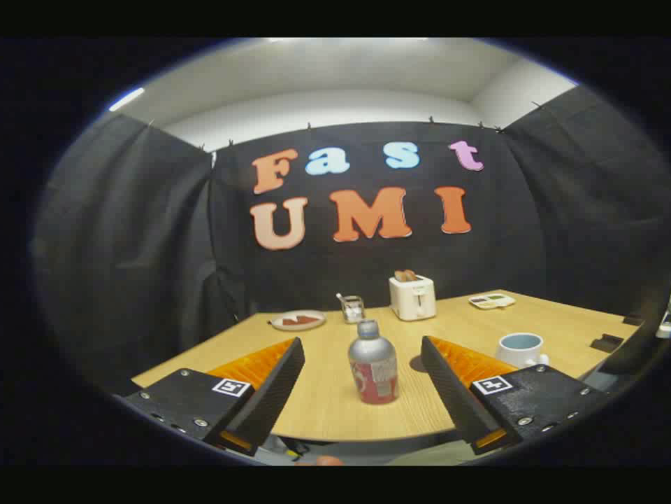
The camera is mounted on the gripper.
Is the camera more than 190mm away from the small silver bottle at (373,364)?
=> yes
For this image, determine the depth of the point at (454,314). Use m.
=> ~0.635m
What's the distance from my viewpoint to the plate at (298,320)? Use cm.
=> ~74.5cm
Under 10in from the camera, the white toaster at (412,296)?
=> no
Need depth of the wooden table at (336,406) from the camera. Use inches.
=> ~10.4in
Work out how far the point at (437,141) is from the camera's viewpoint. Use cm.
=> ~87.4cm
